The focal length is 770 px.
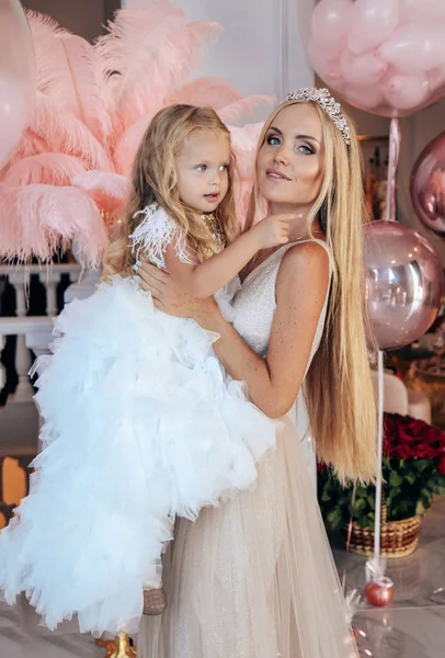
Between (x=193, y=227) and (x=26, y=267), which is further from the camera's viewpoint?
(x=26, y=267)

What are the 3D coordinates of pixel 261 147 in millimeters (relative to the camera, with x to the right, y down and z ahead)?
(91, -426, 1801)

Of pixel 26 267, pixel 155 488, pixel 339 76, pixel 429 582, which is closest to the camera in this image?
pixel 155 488

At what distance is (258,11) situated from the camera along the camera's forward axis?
8.45 ft

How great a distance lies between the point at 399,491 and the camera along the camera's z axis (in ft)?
10.2

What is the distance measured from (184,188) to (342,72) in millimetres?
1050

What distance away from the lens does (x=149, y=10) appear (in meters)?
2.19

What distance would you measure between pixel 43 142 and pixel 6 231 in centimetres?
39

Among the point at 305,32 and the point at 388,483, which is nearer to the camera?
the point at 305,32

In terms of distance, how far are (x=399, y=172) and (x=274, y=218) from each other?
5627 mm

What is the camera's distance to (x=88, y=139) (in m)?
2.26

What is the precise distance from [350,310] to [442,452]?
1609 mm

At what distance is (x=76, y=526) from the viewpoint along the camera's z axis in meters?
1.57

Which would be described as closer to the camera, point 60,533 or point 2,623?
point 60,533

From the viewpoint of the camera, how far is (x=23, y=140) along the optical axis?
7.57 ft

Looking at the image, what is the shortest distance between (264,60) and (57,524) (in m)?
1.73

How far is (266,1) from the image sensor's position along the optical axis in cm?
257

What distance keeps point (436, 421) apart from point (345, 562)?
2.33m

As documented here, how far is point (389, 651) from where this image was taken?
2482mm

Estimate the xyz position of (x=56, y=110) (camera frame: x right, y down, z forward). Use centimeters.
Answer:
(-48, -63, 222)

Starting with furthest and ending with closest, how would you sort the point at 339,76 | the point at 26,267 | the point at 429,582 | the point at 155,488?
the point at 429,582 → the point at 339,76 → the point at 26,267 → the point at 155,488

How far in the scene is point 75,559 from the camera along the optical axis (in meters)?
1.54

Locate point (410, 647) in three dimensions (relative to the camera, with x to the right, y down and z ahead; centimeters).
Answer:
(61, 104, 250)
